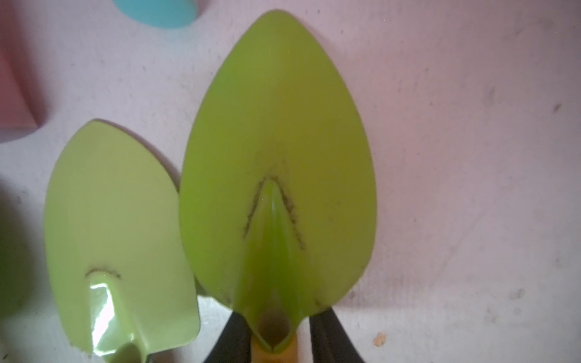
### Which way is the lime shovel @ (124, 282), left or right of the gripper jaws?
Left

